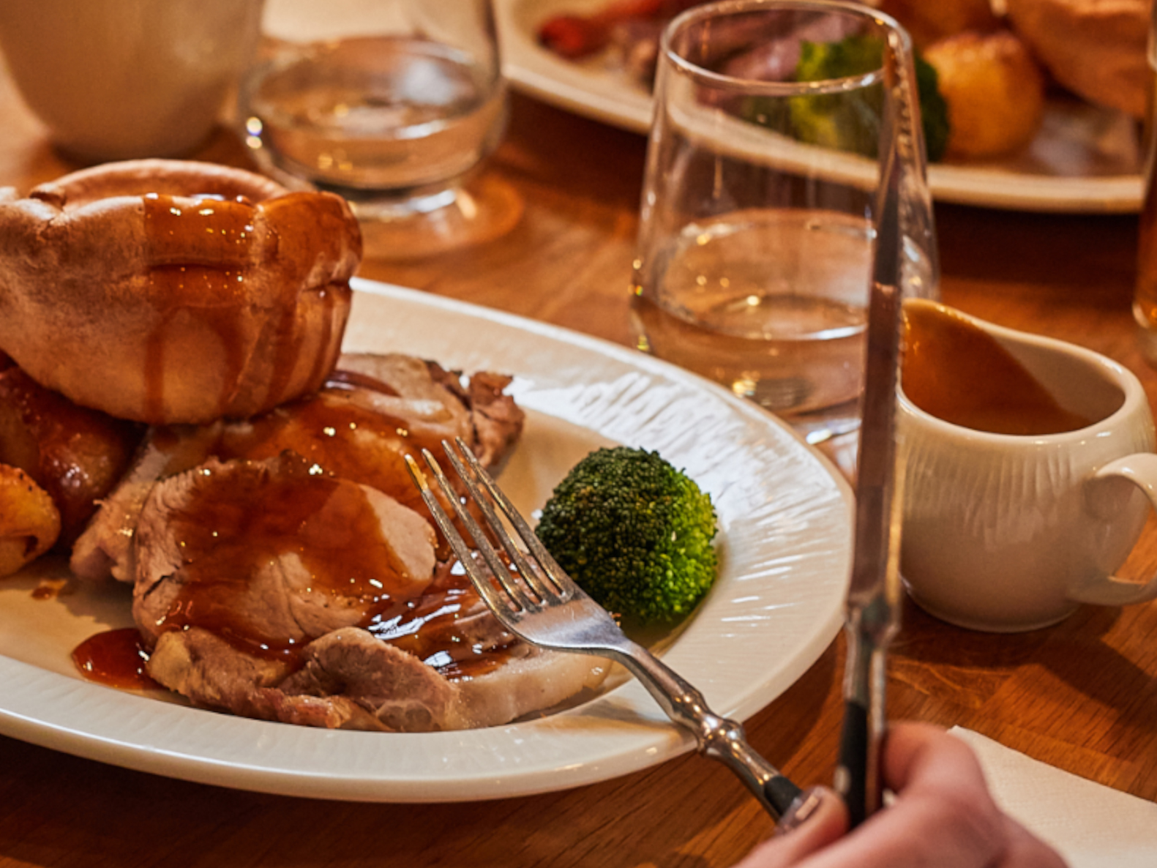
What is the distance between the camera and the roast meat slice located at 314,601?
571 mm
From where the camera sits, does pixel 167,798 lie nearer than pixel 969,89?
Yes
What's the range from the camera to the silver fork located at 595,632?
557 mm
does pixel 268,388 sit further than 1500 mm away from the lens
No
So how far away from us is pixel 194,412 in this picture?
605 mm
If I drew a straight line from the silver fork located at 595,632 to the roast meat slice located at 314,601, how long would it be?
60 mm
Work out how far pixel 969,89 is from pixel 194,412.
290 mm
